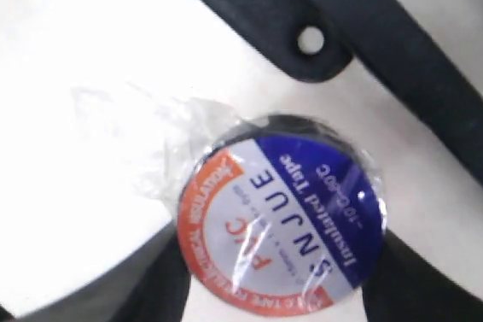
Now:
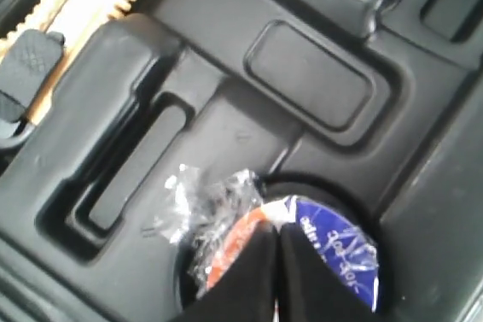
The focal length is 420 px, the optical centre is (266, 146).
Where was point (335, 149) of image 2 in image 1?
out of view
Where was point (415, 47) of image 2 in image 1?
out of view
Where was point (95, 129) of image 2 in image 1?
out of view
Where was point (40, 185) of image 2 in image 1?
out of view
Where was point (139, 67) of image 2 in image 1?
out of view
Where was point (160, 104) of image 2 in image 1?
out of view
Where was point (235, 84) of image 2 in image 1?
out of view
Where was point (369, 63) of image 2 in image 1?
out of view
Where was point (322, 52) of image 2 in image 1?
out of view
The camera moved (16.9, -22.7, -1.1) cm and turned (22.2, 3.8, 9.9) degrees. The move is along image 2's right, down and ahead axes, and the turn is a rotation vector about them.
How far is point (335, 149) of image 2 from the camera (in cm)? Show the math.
In image 1: out of view, so can't triangulate
Estimated depth ≈ 13.2 cm
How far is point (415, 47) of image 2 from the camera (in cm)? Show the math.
In image 1: out of view, so can't triangulate
Estimated depth ≈ 13.4 cm
